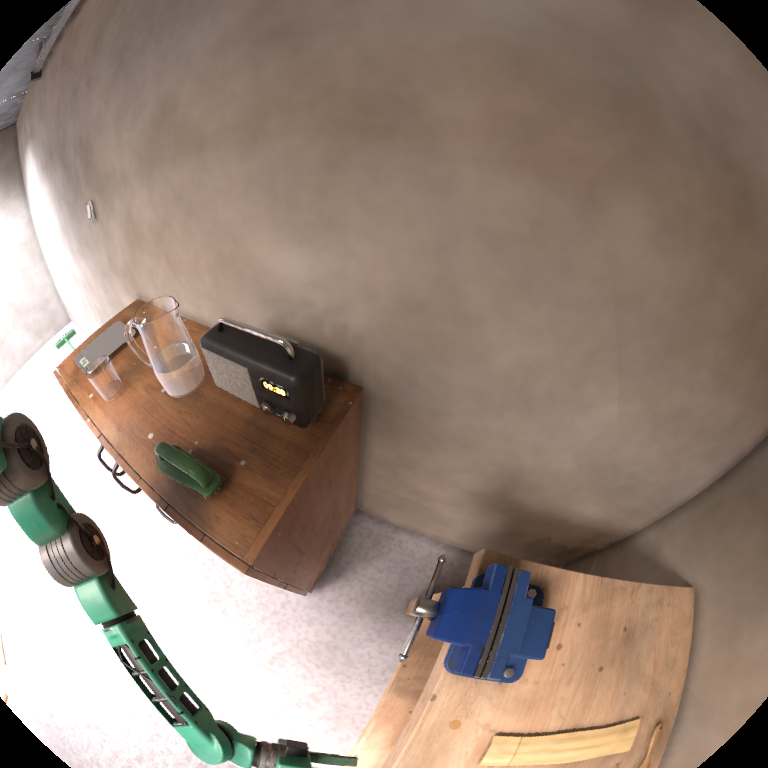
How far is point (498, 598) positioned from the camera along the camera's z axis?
262mm

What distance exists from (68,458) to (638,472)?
2.640 m

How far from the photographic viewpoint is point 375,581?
1024 mm

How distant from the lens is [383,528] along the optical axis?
1.190m

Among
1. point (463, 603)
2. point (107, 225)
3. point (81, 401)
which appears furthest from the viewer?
point (107, 225)

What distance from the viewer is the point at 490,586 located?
273 mm

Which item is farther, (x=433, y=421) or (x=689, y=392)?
(x=433, y=421)

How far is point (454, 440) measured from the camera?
665 millimetres

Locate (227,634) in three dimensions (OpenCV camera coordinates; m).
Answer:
(-0.617, 0.988, 0.766)

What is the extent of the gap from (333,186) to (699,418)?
0.781 metres

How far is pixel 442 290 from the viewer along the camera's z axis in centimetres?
43.8

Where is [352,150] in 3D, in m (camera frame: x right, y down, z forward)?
(-0.045, -0.331, 0.332)

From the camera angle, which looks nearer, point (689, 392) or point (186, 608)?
point (689, 392)

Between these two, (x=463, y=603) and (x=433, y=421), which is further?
(x=433, y=421)

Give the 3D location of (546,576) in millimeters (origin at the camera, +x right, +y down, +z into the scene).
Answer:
(275, 325, 379)

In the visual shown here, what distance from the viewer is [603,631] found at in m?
0.291

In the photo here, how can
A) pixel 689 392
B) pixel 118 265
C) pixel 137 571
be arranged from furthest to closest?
pixel 137 571, pixel 118 265, pixel 689 392

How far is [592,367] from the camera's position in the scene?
40.7 centimetres

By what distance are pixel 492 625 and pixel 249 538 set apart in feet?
1.248

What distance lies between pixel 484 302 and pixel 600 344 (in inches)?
7.86

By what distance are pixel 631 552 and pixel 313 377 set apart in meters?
1.057

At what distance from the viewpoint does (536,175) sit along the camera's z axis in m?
0.271

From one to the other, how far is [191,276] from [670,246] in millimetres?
989
